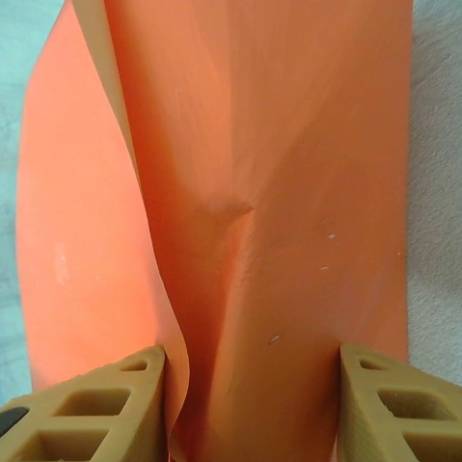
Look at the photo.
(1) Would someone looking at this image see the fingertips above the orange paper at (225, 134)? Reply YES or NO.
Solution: NO
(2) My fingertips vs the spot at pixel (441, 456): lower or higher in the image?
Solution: higher
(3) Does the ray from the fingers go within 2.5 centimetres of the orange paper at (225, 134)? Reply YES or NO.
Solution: NO
